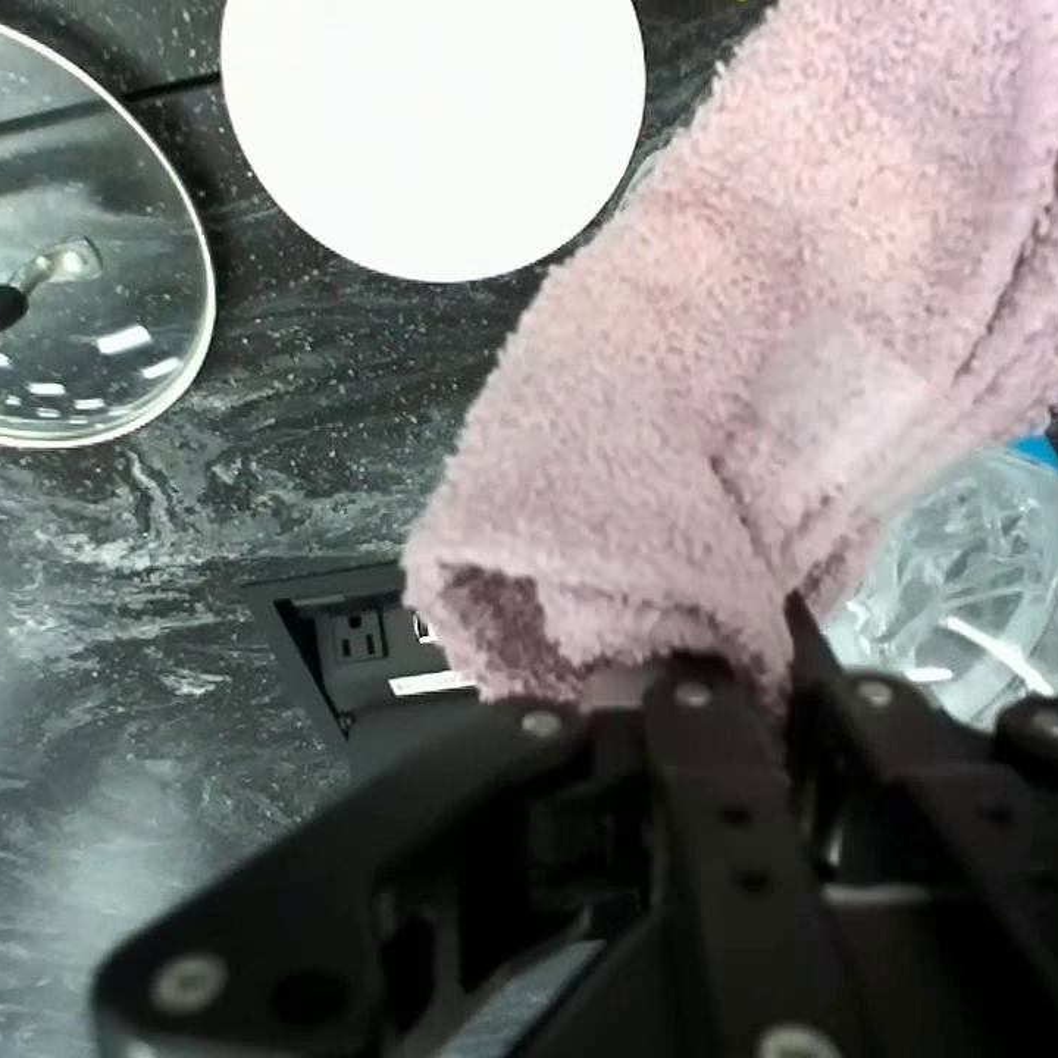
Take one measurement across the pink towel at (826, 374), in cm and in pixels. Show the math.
Physical size ≈ 6.3 cm
Endpoints: (644, 184), (927, 479)
Size in pixels = sqrt((927 - 644)^2 + (479 - 184)^2) = 409 px
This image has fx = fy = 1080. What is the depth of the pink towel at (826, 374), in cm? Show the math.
Distance from the camera = focal length * physical size / size in pixels = 1080 * 6.3 / 409 = 16.6 cm
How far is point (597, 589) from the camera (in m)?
0.142
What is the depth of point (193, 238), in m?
0.387
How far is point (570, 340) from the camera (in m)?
0.152
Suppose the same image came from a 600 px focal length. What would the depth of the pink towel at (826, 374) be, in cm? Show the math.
Distance from the camera = focal length * physical size / size in pixels = 600 * 6.3 / 409 = 9.2 cm
